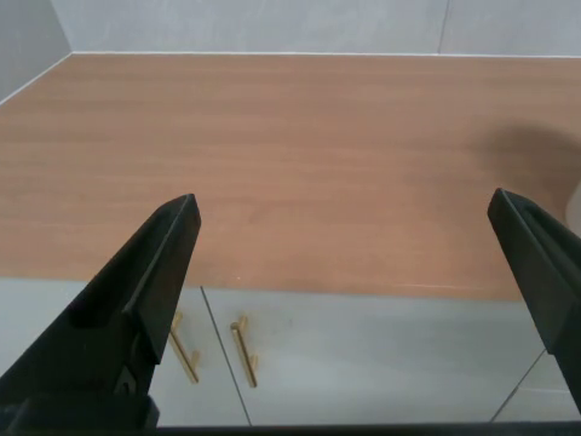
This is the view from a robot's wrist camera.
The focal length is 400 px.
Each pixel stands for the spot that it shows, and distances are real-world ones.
distance from the spot at <269, 107> to the spot at <551, 388> is roughly 61cm
distance from the spot at <335, 406> to the spot at <447, 34> is roughly 73cm
distance from the spot at <404, 102> to the spot at <190, 371> is roughly 52cm
Looking at the spot at <269, 107> and the spot at <447, 34>, the camera sits closer to the spot at <269, 107>.
